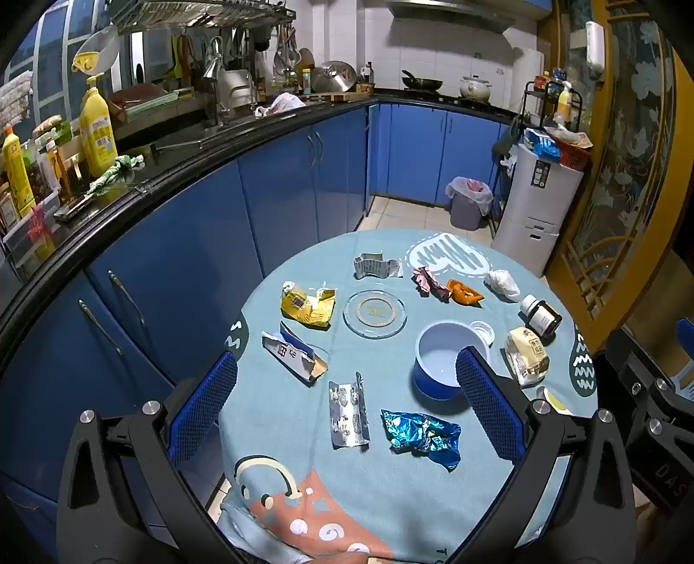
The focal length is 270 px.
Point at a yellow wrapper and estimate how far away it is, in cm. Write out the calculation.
Pixel: (308, 306)
Edge pixels: (280, 301), (332, 310)
Size in the image = √((332 − 280)² + (310 − 301)²) = 53 px
Actual size ≈ 7.2 cm
Depth = focal length × actual size / size in the image = 270 × 7.2 / 53 = 36.7 cm
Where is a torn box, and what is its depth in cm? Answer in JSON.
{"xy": [295, 355], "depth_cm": 29.2}
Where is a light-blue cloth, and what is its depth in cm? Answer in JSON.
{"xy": [390, 486], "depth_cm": 19.9}
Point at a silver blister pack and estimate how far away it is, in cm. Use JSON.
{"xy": [347, 410], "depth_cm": 26.3}
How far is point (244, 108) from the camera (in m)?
0.963
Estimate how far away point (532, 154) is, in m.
0.887
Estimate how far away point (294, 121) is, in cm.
65.6
